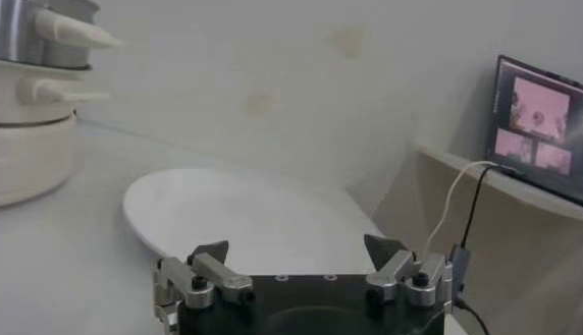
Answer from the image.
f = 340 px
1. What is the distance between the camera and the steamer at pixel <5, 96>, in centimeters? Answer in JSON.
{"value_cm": 28.9}
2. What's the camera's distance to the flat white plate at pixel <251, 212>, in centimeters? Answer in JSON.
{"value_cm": 50.1}
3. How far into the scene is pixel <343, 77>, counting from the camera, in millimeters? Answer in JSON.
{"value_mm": 769}
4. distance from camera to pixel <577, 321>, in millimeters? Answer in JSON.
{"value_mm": 1009}
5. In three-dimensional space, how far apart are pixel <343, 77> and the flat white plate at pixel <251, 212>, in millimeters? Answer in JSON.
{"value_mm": 421}
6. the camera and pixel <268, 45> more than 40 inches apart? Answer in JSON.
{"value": false}
